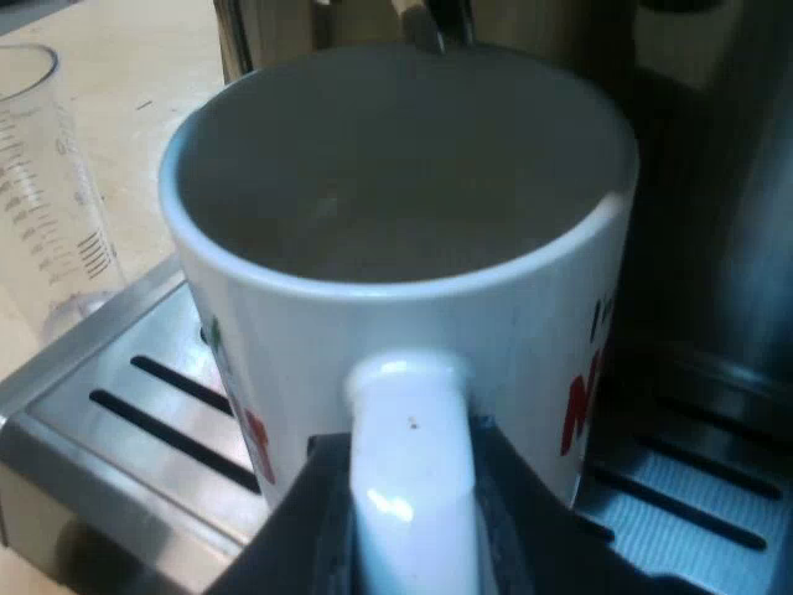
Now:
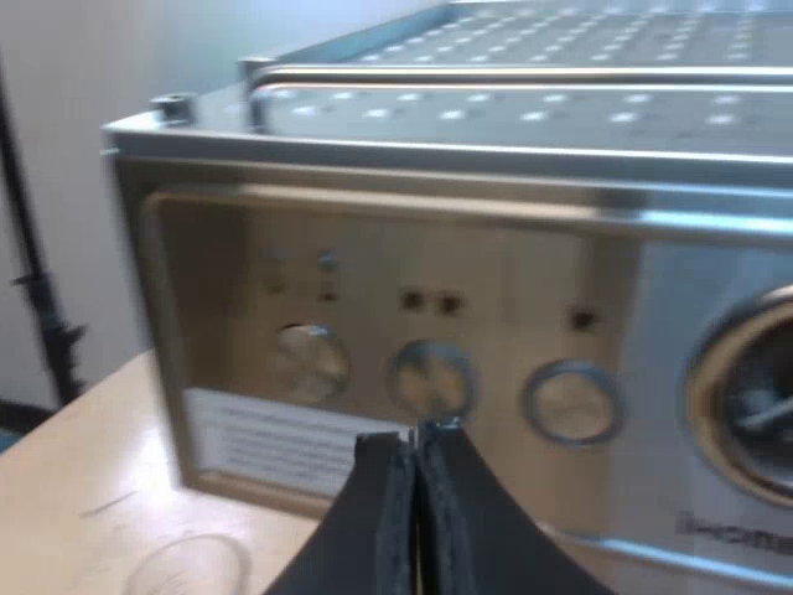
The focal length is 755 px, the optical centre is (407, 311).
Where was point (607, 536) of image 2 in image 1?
out of view
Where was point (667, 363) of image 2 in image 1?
out of view
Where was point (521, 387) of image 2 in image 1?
out of view
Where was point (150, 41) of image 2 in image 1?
out of view
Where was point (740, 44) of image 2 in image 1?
out of view
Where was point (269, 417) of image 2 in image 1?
out of view
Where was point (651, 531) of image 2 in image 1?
out of view
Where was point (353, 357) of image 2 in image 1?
out of view
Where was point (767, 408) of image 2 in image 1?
out of view
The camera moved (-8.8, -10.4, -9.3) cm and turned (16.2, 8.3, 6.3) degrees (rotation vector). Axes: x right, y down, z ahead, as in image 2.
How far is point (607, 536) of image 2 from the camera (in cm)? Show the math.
In image 1: out of view, so can't triangulate
Depth by eye ≈ 16.0 cm
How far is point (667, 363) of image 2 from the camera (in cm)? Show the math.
In image 1: out of view, so can't triangulate
Depth by eye ≈ 13.8 cm
